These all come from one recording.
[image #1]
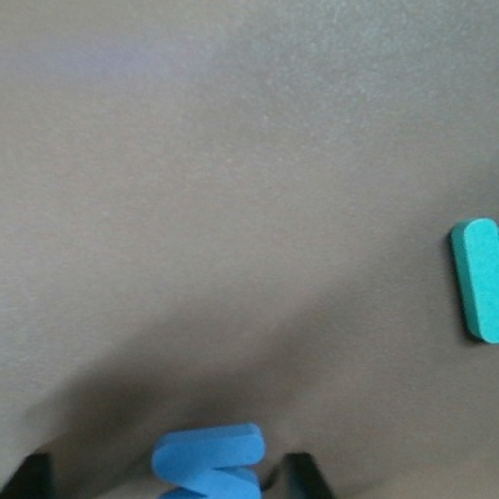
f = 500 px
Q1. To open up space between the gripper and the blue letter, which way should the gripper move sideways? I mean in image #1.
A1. left

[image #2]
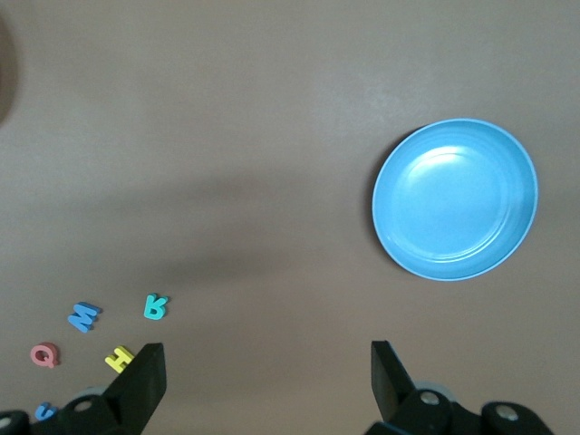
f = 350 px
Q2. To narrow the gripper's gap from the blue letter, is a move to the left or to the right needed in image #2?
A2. left

